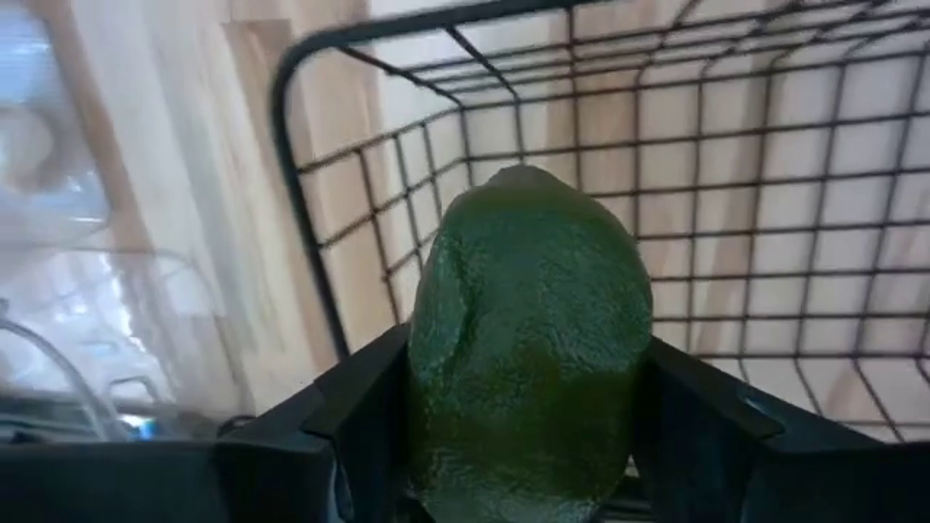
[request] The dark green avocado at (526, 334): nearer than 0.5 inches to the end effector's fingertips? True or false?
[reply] False.
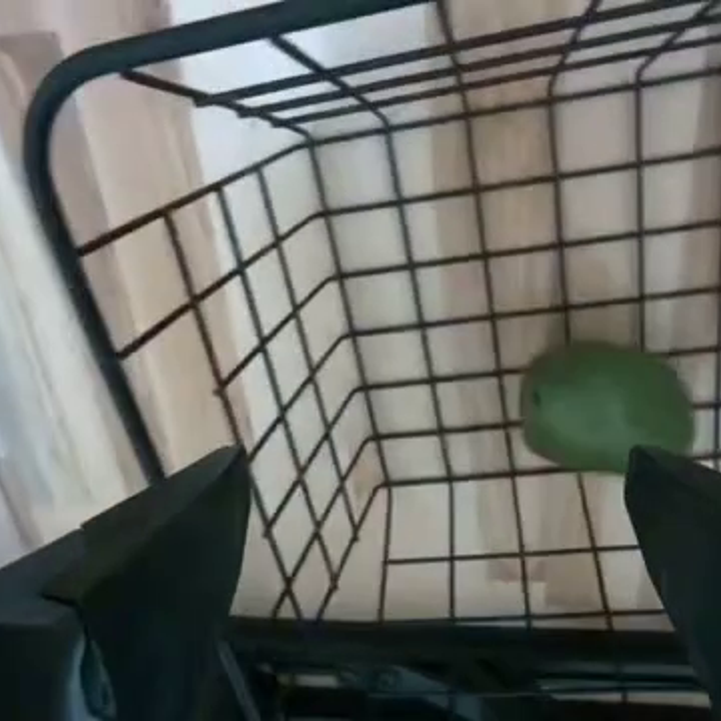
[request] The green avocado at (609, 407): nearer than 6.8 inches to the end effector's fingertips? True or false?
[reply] True.
